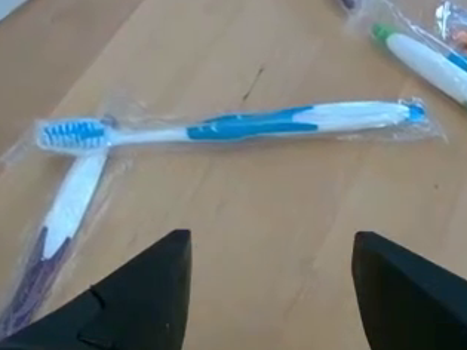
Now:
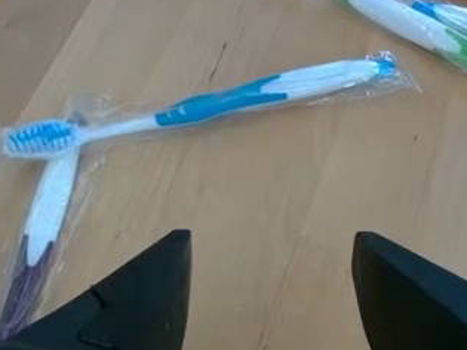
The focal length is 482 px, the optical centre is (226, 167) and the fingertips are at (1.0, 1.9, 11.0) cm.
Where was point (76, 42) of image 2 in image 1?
[118, 45]
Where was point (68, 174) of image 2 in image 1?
[95, 173]
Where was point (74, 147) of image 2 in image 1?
[105, 148]
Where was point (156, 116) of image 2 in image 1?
[188, 129]
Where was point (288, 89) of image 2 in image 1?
[319, 121]
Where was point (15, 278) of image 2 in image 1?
[29, 268]
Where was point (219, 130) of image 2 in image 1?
[247, 151]
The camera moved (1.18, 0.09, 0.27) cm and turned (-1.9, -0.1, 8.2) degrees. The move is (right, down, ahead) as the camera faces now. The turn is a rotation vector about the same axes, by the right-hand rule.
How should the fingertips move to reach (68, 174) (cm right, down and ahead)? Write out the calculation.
In image 1: (95, 173)
Lens distortion: small
Without the rotation = (95, 173) rotated by (1.9, 0.1, -8.2) degrees = (97, 176)
Disparity in x = 97 - 68 = 29 px
Pixels from centre = 97 - 226 = -129 px
Depth = (focal length · move right - pixels from centre · move ahead) / disparity = (482 · 1.18 - (-129) · 0.27) / 29 = (568.76 - (-34.83)) / 29 = 603.59 / 29 = 20.8 cm
Right of the camera = (x - centre x) · depth / focal length = (68 - 226) · 20.8 / 482 = -6.8 cm
Down from the camera = (y - centre y) · depth / focal length = (174 - 167) · 20.8 / 482 = 0.3 cm
Offset = (right, down, depth) - fingertips = (-6.8, 0.3, 20.8) - (1.0, 1.9, 11.0) = (-7.8, -1.6, 9.8) cm
Between the fingers? no
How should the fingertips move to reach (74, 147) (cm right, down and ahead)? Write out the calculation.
In image 1: (105, 148)
Lens distortion: small
Without the rotation = (105, 148) rotated by (1.9, 0.1, -8.2) degrees = (103, 149)
Disparity in x = 103 - 74 = 29 px
Pixels from centre = 103 - 226 = -123 px
Depth = (focal length · move right - pixels from centre · move ahead) / disparity = (482 · 1.18 - (-123) · 0.27) / 29 = (568.76 - (-33.21)) / 29 = 601.97 / 29 = 20.8 cm
Right of the camera = (x - centre x) · depth / focal length = (74 - 226) · 20.8 / 482 = -6.6 cm
Down from the camera = (y - centre y) · depth / focal length = (147 - 167) · 20.8 / 482 = -0.9 cm
Offset = (right, down, depth) - fingertips = (-6.6, -0.9, 20.8) - (1.0, 1.9, 11.0) = (-7.6, -2.8, 9.8) cm
Between the fingers? no
